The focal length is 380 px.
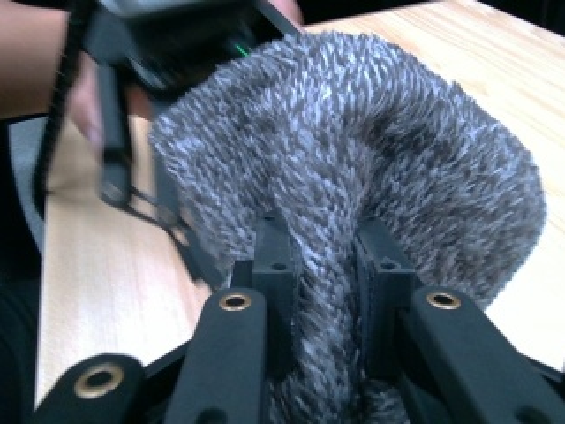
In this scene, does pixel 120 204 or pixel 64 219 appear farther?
pixel 64 219

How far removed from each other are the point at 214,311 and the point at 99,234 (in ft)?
0.79

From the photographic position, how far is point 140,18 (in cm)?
11.9

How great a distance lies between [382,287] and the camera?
7.4cm

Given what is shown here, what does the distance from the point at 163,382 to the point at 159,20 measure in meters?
0.11

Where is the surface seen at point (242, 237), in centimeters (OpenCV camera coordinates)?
(-1.0, 0.6, 9.5)

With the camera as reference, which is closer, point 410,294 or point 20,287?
point 410,294

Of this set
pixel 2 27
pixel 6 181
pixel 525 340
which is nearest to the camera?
pixel 525 340

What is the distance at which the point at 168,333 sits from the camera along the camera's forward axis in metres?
0.22

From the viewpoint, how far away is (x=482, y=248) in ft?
0.34

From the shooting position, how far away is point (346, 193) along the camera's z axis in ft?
0.29

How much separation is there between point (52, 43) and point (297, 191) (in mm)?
246

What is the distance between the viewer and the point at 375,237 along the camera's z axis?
0.09 metres

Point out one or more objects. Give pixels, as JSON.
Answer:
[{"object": "shaggy grey cloth", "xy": [371, 151]}]

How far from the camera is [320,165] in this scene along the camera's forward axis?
0.09 meters

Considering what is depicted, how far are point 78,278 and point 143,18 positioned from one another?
190mm

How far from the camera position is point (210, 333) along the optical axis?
62 millimetres

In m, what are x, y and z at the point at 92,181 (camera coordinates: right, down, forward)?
(-0.157, -0.026, 0.317)
